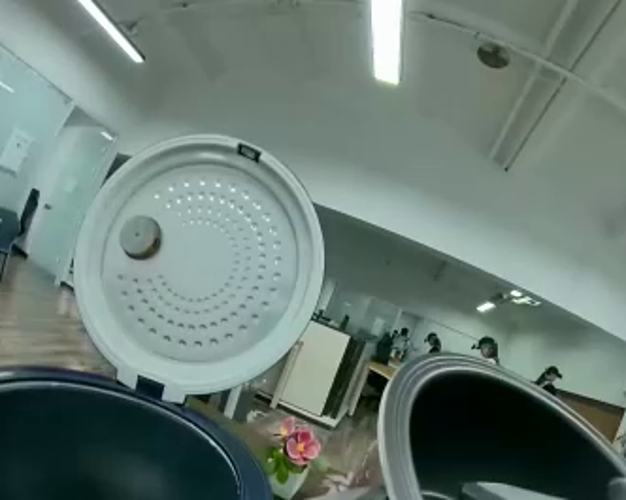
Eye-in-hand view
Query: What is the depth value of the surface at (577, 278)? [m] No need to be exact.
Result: 2.2 m.
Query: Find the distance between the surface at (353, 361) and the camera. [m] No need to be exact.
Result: 2.7 m.
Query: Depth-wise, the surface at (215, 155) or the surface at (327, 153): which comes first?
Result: The surface at (215, 155).
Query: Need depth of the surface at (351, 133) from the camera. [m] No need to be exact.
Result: 3.4 m.
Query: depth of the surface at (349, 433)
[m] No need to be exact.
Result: 2.5 m.
